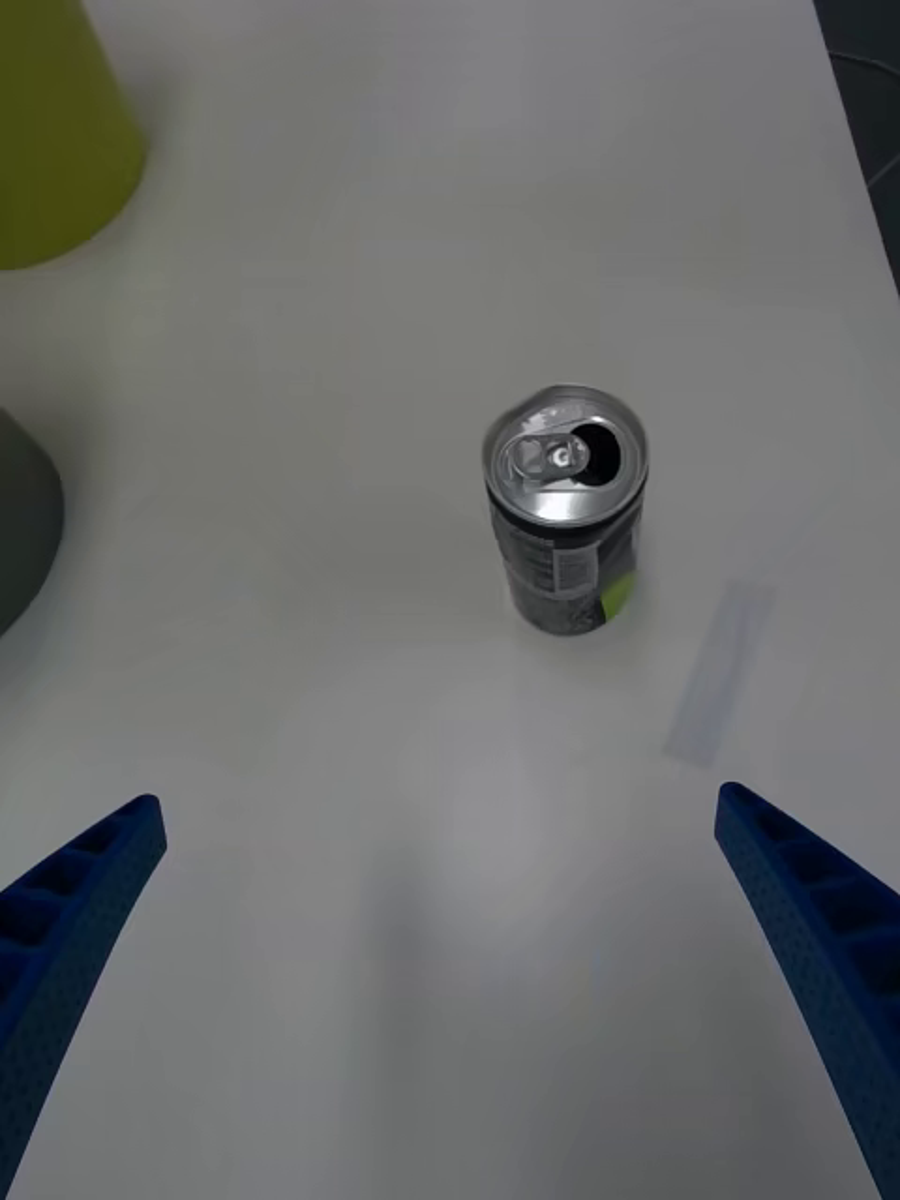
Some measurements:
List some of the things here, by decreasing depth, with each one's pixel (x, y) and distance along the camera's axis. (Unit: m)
1. yellow-green cup: [74, 150], 0.429 m
2. silver black soda can: [567, 467], 0.231 m

